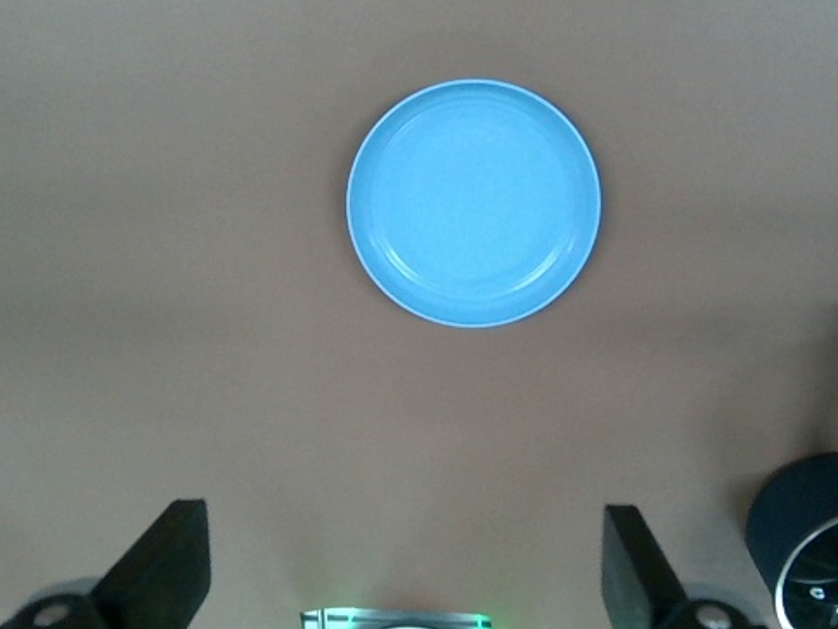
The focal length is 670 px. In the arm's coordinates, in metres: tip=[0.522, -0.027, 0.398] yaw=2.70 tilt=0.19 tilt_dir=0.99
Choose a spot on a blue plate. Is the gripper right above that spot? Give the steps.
Blue plate: pixel (473, 186)
Where the gripper would land: (449, 203)
Error right in the image ≈ 0.019 m
Error up in the image ≈ 0.014 m
Image right, in the arm's axes = (cos(yaw), sin(yaw)) = (cos(2.70), sin(2.70)) = (-0.904, 0.427)
Image up, in the arm's axes = (-sin(yaw), cos(yaw)) = (-0.427, -0.904)
Move = error right * image right + error up * image up = 0.019 * (-0.904, 0.427) + 0.014 * (-0.427, -0.904) = (-0.023, -0.005) m
New position = tip + move = (0.522, -0.027) + (-0.023, -0.005) = (0.499, -0.032) m
Length of the move = sqrt((-0.023)^2 + (-0.005)^2) = 0.024 m
Lined up (within 0.02 m)? 0.024 >= 0.02, so no
